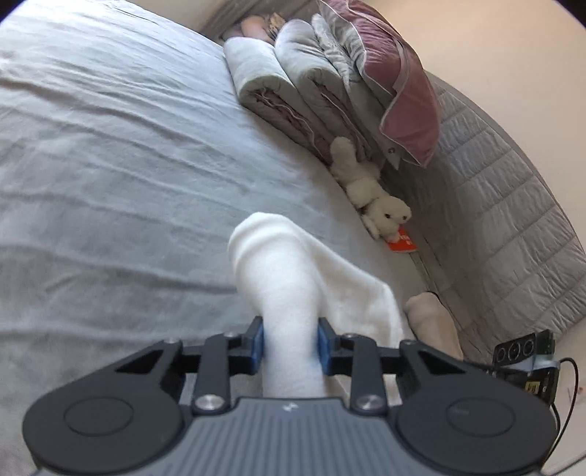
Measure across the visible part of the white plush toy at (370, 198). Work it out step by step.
True size ≈ 29.6 cm
Edges: (329, 149), (398, 231)
Apparent size = √((398 − 329)² + (231 − 149)²) = 107 px
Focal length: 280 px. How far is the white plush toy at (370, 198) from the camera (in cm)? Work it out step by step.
Depth = focal length × true size ÷ apparent size = 280 × 29.6 ÷ 107 = 77.5 cm
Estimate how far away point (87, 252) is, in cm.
16.8
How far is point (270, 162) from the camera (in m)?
0.514
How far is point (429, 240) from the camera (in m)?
0.880
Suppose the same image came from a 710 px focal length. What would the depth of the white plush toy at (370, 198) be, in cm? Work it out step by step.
Depth = focal length × true size ÷ apparent size = 710 × 29.6 ÷ 107 = 196.4 cm
